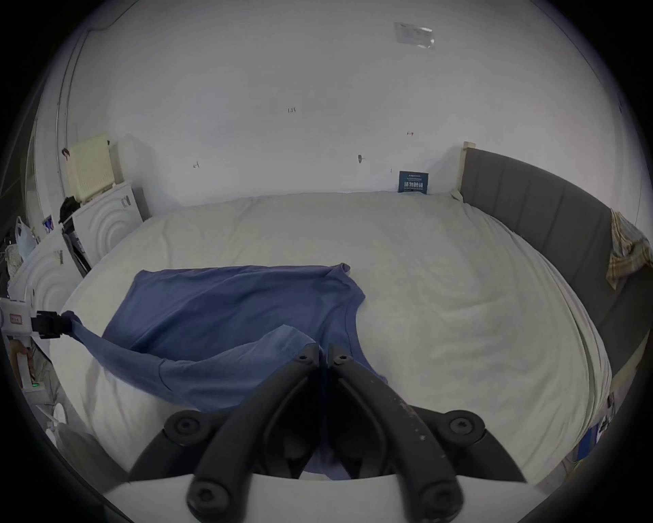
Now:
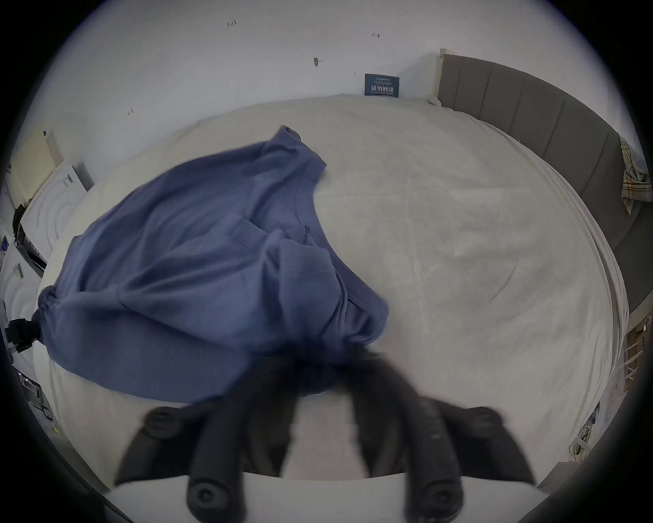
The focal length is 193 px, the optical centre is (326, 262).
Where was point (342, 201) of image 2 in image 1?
[372, 322]
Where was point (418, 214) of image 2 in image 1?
[413, 332]
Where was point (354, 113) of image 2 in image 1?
[387, 227]
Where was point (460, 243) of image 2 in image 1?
[434, 350]
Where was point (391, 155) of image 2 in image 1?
[407, 282]
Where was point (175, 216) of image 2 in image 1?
[270, 311]
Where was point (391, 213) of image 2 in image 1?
[398, 331]
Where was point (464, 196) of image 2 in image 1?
[449, 316]
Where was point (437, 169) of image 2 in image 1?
[436, 294]
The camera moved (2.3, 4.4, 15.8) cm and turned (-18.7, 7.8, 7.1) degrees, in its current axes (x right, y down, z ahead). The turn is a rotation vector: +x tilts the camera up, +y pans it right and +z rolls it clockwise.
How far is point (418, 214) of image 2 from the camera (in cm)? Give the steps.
Same point in image 1: (413, 332)
Lens distortion: too large to triangulate
Depth ≈ 16.3 cm
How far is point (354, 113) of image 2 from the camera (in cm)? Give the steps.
Same point in image 1: (387, 227)
Lens distortion: too large to triangulate
Depth ≈ 36.3 cm
